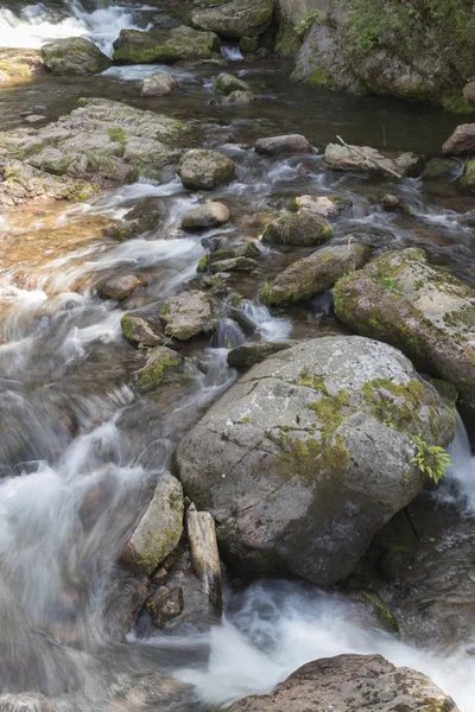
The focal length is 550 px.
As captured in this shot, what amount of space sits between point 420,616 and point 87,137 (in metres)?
11.2

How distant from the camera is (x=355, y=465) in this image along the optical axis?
168 inches

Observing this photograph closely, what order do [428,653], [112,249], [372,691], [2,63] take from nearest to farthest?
[372,691]
[428,653]
[112,249]
[2,63]

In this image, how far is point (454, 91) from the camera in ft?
44.7

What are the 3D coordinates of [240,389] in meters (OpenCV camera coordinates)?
(0.03, 0.31, 5.05)

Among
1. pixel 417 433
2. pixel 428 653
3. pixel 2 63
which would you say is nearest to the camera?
pixel 428 653

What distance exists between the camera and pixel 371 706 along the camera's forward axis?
2.76 metres

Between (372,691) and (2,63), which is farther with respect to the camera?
(2,63)

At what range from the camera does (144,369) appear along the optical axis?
6043mm

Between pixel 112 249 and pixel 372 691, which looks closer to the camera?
pixel 372 691

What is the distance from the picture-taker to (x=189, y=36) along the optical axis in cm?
2042

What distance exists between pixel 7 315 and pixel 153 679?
5070mm

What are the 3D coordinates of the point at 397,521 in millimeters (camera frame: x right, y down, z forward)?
(1400, 1453, 4793)

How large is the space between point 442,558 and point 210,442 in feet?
6.99

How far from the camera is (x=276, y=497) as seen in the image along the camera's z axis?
429cm

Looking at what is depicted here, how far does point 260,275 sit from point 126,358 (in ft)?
7.67

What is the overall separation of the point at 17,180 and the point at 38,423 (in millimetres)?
6453

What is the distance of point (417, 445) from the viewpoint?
452cm

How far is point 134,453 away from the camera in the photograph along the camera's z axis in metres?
5.34

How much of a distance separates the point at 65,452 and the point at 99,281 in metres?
3.17

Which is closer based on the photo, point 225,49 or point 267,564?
point 267,564

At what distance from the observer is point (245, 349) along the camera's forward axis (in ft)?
19.9

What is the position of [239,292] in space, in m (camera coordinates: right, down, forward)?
(0.02, -0.85, 7.31)
